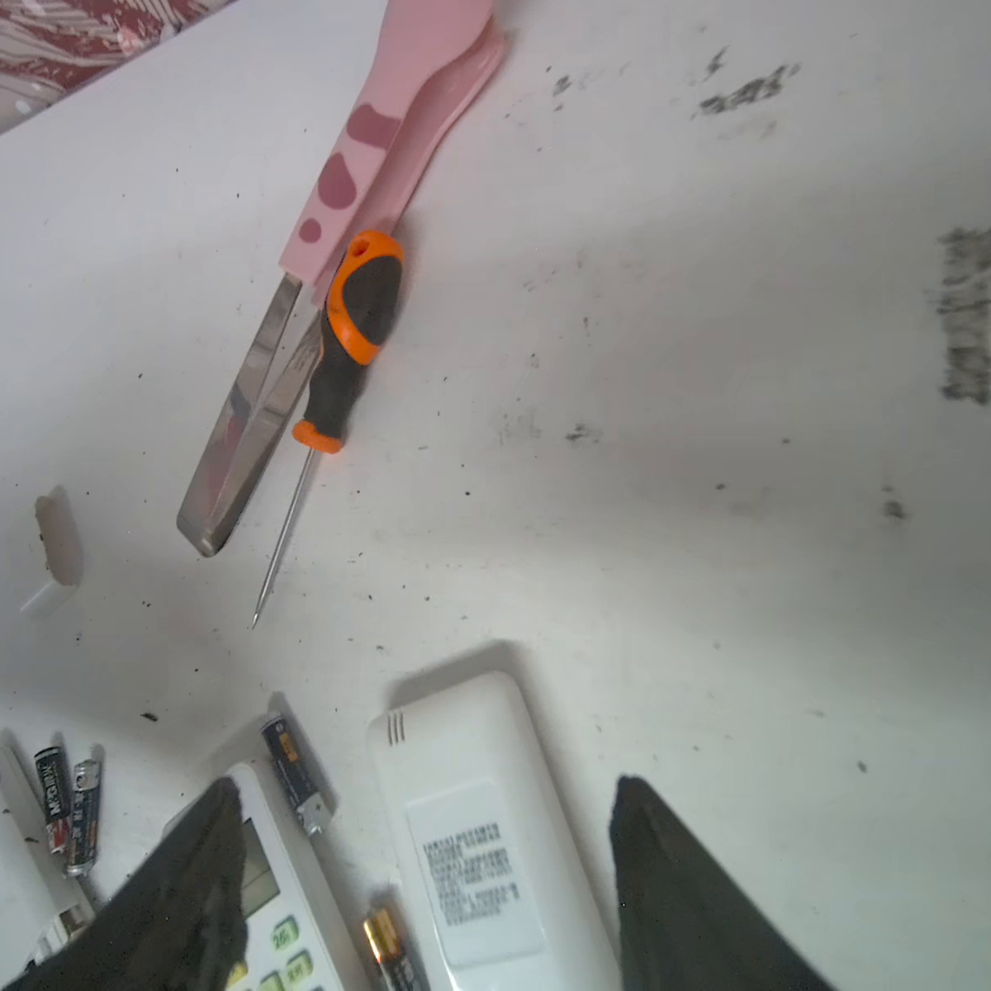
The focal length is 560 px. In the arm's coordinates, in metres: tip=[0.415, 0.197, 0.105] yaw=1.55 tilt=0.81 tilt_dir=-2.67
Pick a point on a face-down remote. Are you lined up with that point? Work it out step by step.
Face-down remote: pixel (482, 859)
Going straight down, the gripper lands at: (553, 720)
Gap right in the image: about -0.019 m
Gap up in the image: about -0.034 m
Image right, in the arm's axes = (cos(yaw), sin(yaw)) = (cos(1.55), sin(1.55)) = (0.021, 1.000)
Image up, in the arm's axes = (-sin(yaw), cos(yaw)) = (-1.000, 0.021)
Move = gap right * image right + gap up * image up = -0.019 * (0.021, 1.000) + (-0.034) * (-1.000, 0.021) = (0.034, -0.020) m
Target = tip + move = (0.415, 0.197) + (0.034, -0.020) = (0.449, 0.177) m
Distance to move = sqrt(0.034^2 + (-0.020)^2) = 0.039 m
Lined up (within 0.02 m)? 0.039 >= 0.02, so no
